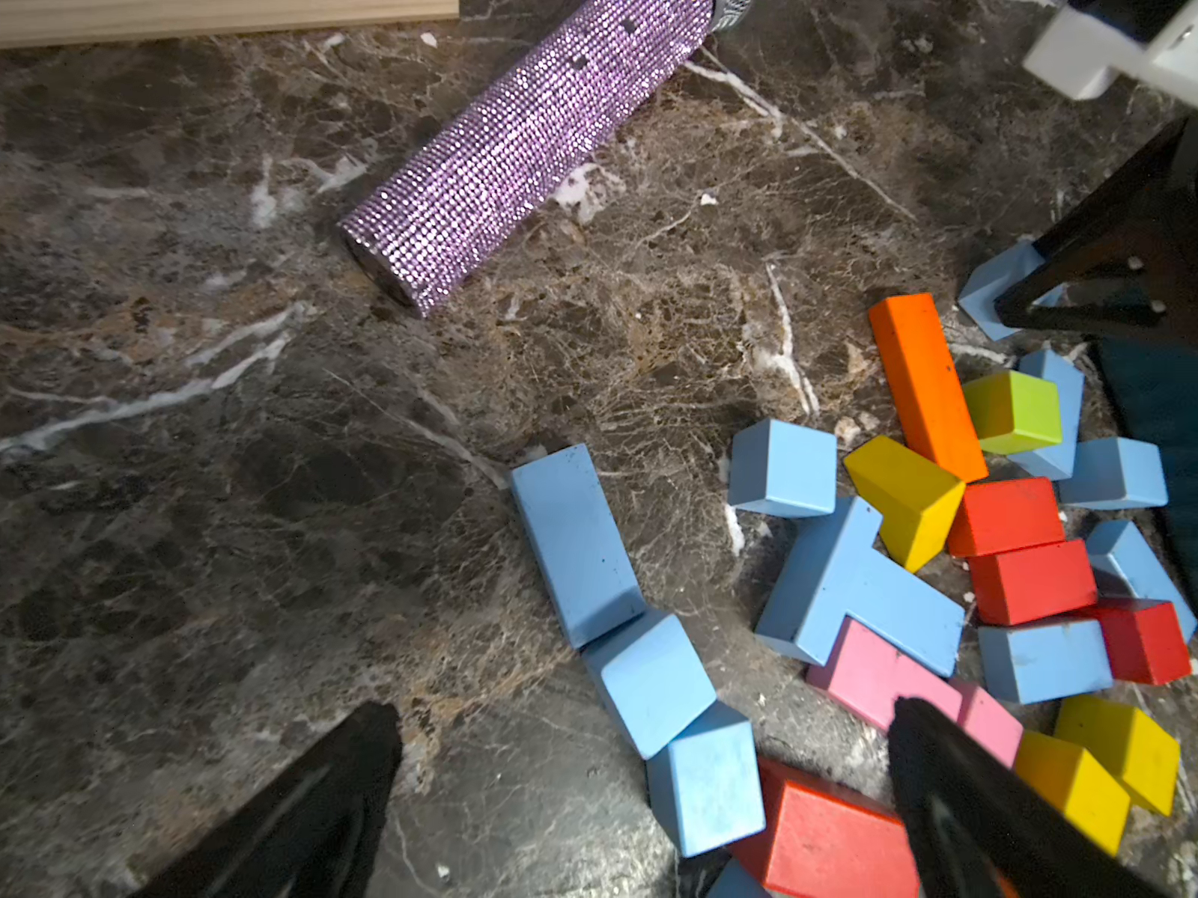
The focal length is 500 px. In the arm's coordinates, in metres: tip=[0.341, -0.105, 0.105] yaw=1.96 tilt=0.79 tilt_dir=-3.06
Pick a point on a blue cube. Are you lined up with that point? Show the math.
Blue cube: pixel (707, 778)
Spot straight below the gripper: (559, 659)
Offset right in the picture ≈ 0.042 m
Offset up in the picture ≈ -0.030 m
Picture right, in the arm's axes = (cos(yaw), sin(yaw)) = (cos(1.96), sin(1.96)) = (-0.379, 0.925)
Picture up, in the arm's axes = (-sin(yaw), cos(yaw)) = (-0.925, -0.379)
Move = offset right × picture right + offset up × picture up = 0.042 × (-0.379, 0.925) + (-0.030) × (-0.925, -0.379) = (0.012, 0.050) m
Target = tip + move = (0.341, -0.105) + (0.012, 0.050) = (0.353, -0.055) m
Length of the move = √(0.012² + 0.050²) = 0.051 m
Lined up (within 0.02 m)? 0.051 ≥ 0.02, so no
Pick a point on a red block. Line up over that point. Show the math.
Red block: pixel (823, 839)
Spot straight below the gripper: (559, 659)
Offset right in the picture ≈ 0.082 m
Offset up in the picture ≈ -0.050 m
Picture right, in the arm's axes = (cos(yaw), sin(yaw)) = (cos(1.96), sin(1.96)) = (-0.379, 0.925)
Picture up, in the arm's axes = (-sin(yaw), cos(yaw)) = (-0.925, -0.379)
Move = offset right × picture right + offset up × picture up = 0.082 × (-0.379, 0.925) + (-0.050) × (-0.925, -0.379) = (0.015, 0.095) m
Target = tip + move = (0.341, -0.105) + (0.015, 0.095) = (0.356, -0.010) m
Length of the move = √(0.015² + 0.095²) = 0.096 m
Lined up before the move (within 0.02 m)? 0.096 ≥ 0.02, so no
